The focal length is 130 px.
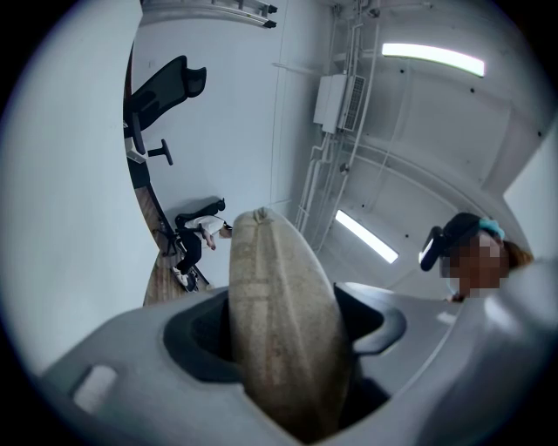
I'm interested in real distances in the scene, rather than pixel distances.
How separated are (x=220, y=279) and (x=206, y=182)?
2.546 meters

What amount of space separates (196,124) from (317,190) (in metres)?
2.425

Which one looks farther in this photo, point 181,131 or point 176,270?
point 176,270

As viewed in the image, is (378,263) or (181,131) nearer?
(181,131)

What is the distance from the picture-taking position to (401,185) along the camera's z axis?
1674 mm

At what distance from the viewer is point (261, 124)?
169.6 cm

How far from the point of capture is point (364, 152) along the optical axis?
195.1cm

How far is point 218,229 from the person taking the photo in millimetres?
1752

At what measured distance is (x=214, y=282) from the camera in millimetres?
3034

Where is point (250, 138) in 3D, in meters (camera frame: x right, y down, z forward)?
(-0.516, -1.237, 1.747)

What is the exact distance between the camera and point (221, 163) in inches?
68.21

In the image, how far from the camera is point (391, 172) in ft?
5.294

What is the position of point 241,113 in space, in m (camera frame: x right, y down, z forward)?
(-0.605, -1.471, 1.461)

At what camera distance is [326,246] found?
3.769 metres

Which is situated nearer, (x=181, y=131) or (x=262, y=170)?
(x=181, y=131)

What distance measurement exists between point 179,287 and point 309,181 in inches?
109.42

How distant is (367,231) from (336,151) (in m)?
1.486
